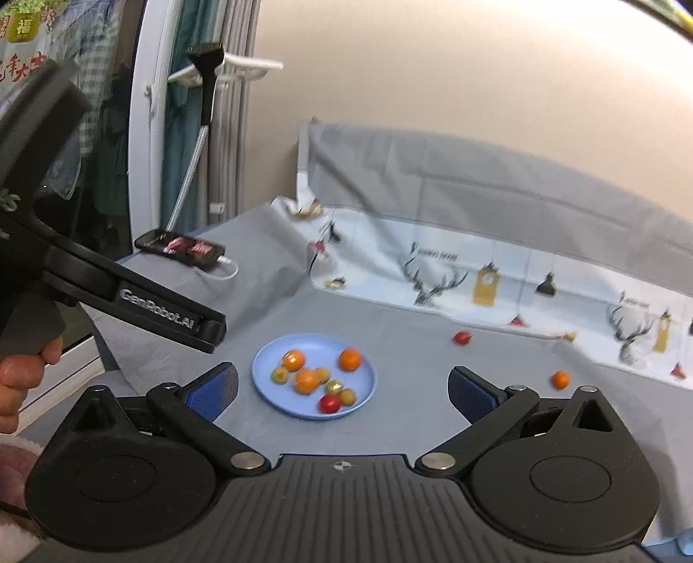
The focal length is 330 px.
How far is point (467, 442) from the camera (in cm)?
6.4
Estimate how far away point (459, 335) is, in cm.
65.3
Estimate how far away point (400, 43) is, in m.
0.81
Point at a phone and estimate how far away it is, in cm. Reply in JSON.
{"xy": [200, 253], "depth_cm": 50.0}
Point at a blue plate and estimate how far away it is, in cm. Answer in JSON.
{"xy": [321, 351], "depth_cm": 57.2}
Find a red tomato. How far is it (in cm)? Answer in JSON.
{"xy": [328, 403], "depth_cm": 44.4}
